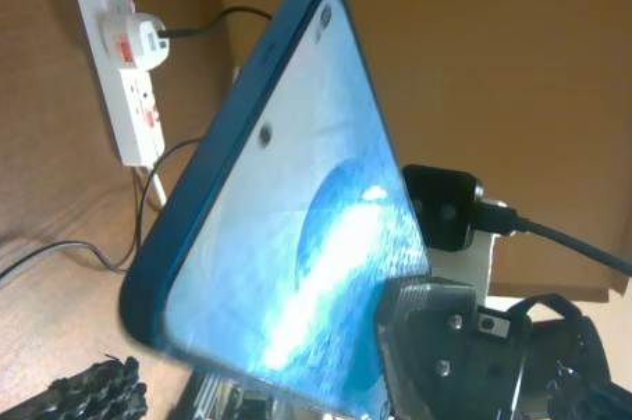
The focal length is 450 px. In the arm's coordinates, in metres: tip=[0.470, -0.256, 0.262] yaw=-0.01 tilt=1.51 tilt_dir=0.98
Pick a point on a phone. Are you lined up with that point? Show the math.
Phone: at (281, 239)
Where the gripper would land if it went straight down: (282, 389)
Gap right in the picture: about -0.025 m
Gap up in the picture: about 0.023 m
Picture right, in the arm's axes = (cos(yaw), sin(yaw)) = (cos(-0.01), sin(-0.01)) = (1.000, -0.010)
Picture up, in the arm's axes = (-sin(yaw), cos(yaw)) = (0.010, 1.000)
Move = gap right * picture right + gap up * picture up = -0.025 * (1.000, -0.010) + 0.023 * (0.010, 1.000) = (-0.025, 0.023) m
Target = tip + move = (0.470, -0.256) + (-0.025, 0.023) = (0.445, -0.233) m
Distance to move = sqrt((-0.025)^2 + 0.023^2) = 0.034 m
Lined up (within 0.02 m)? 0.034 >= 0.02, so no
